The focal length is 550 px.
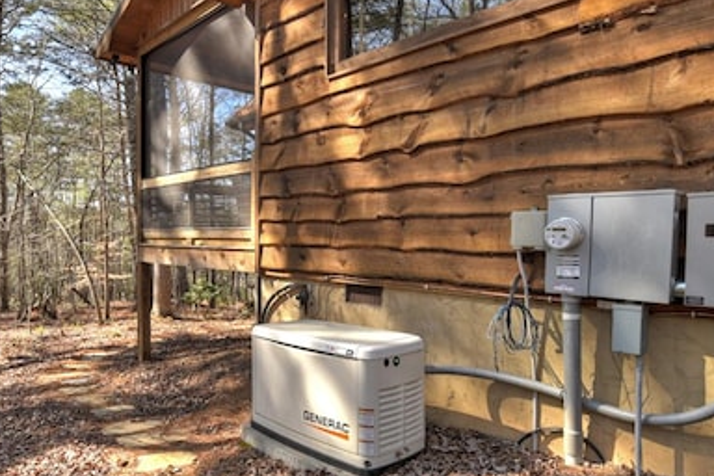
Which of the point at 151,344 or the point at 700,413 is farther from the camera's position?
the point at 151,344

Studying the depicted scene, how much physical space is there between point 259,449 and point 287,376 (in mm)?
653

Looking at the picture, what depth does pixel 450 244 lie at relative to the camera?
362 centimetres

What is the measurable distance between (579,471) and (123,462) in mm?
2908

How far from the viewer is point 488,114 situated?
3.44 meters

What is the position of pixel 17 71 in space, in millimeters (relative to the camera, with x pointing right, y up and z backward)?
(-8222, 4027, -12652)

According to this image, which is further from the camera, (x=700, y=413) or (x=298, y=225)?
(x=298, y=225)

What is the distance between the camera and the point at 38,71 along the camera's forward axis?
1257 centimetres

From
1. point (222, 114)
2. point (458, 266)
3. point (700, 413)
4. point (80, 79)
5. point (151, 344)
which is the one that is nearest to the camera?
point (700, 413)

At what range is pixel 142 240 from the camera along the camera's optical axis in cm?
682

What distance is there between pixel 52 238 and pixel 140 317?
370 inches

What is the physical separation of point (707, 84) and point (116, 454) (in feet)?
13.8

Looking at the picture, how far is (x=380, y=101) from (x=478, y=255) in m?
1.35

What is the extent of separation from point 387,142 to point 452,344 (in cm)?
147

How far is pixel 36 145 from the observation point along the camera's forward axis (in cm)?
1393

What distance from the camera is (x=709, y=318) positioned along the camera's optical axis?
2.71 m

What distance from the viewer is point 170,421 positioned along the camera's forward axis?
183 inches

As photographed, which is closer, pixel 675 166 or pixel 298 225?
pixel 675 166

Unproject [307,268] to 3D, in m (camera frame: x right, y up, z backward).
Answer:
(-0.43, -0.26, -4.63)

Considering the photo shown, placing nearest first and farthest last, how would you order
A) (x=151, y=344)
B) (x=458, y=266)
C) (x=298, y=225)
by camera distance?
(x=458, y=266) → (x=298, y=225) → (x=151, y=344)

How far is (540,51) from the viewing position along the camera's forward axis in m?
3.22

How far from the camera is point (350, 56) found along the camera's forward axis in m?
4.35

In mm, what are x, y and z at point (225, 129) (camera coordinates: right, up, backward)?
(-1413, 1157, -5796)
